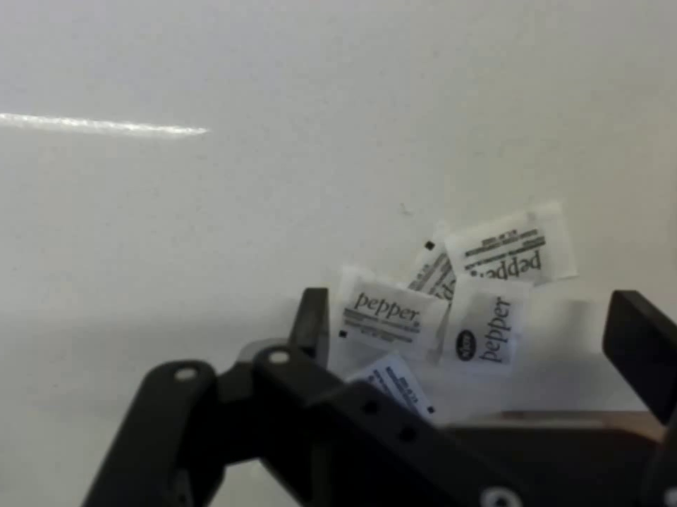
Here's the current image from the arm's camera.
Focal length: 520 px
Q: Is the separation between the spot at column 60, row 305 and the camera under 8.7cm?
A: no
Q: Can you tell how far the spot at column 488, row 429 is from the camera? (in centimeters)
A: 9.4cm
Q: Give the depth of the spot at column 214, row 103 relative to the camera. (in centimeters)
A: 16.1cm
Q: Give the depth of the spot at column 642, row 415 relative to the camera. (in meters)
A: 0.180m
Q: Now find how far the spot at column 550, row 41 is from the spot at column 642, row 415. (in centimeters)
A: 13.3cm
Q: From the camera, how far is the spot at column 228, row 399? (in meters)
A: 0.111m
